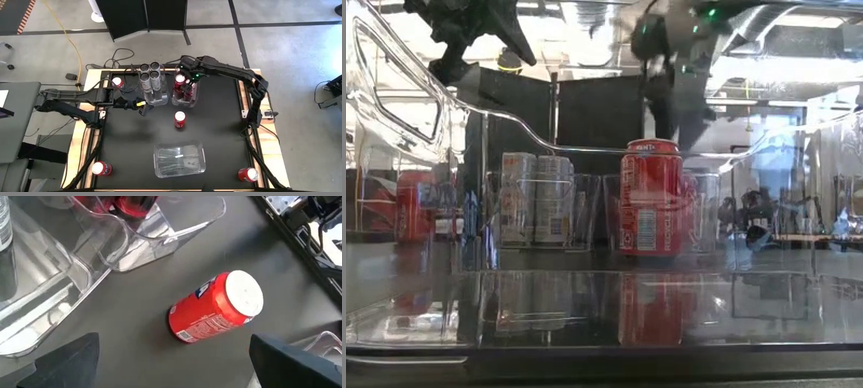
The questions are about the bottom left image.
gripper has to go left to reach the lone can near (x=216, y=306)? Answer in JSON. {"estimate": false}
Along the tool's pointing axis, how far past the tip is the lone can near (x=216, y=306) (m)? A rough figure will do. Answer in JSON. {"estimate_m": 0.15}
